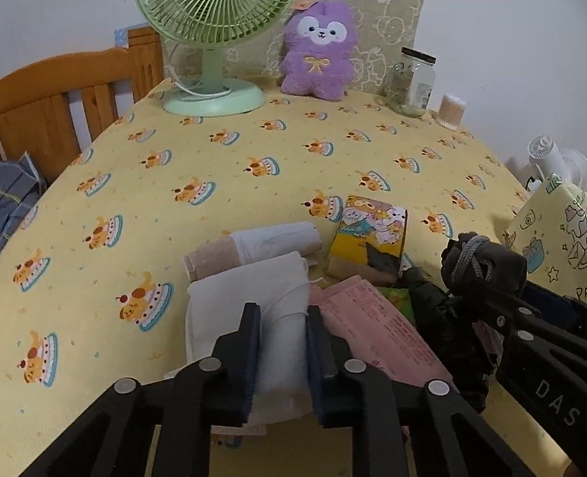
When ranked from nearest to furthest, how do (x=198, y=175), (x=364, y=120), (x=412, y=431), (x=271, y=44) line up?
1. (x=412, y=431)
2. (x=198, y=175)
3. (x=364, y=120)
4. (x=271, y=44)

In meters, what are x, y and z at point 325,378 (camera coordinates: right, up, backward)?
(0.010, -0.041, -0.074)

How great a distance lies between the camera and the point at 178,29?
0.239 m

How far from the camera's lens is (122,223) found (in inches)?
7.81

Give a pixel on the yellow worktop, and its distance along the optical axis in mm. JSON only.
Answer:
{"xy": [186, 159], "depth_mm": 273}

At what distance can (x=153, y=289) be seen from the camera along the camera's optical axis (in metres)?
0.163

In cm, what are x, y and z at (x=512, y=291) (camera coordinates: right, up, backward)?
(12.1, -2.9, -11.6)

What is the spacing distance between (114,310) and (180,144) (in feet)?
0.714

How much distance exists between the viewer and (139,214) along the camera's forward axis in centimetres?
20.7

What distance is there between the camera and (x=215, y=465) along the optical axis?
0.096 meters

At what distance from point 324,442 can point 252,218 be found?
0.553 ft

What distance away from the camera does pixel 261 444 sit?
0.108 meters

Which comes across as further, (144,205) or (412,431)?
(144,205)

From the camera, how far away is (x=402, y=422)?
2.52 inches

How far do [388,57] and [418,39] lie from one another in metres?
0.093

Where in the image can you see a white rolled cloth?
(248, 296)

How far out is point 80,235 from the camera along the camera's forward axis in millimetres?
182

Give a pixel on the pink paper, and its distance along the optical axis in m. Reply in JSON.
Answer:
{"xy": [385, 331], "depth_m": 0.130}

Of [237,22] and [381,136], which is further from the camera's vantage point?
[381,136]

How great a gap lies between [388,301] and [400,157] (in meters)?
0.259
